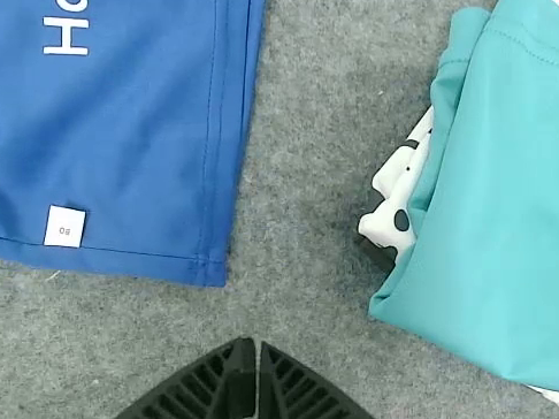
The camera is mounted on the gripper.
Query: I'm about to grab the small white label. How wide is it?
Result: 0.016 m
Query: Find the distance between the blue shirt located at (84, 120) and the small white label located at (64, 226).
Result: 0.048 m
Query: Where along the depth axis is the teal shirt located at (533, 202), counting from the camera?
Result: 0.233 m
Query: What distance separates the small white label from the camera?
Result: 0.233 m
